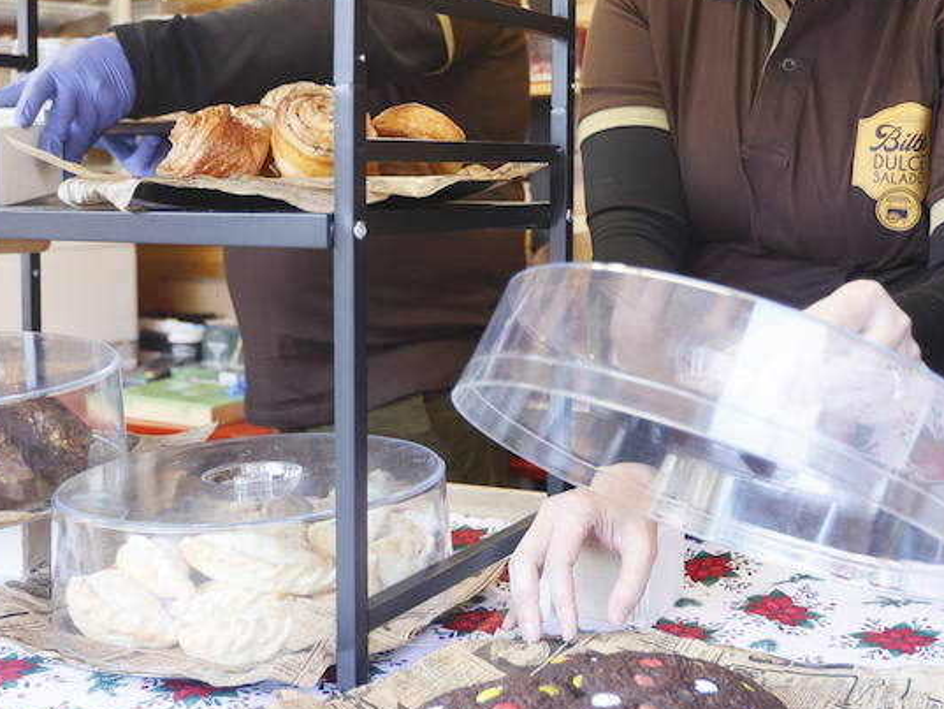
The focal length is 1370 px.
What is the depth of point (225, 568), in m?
0.87
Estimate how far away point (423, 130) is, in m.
1.17
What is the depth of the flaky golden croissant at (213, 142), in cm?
105.2
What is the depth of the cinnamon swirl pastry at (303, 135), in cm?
106.3
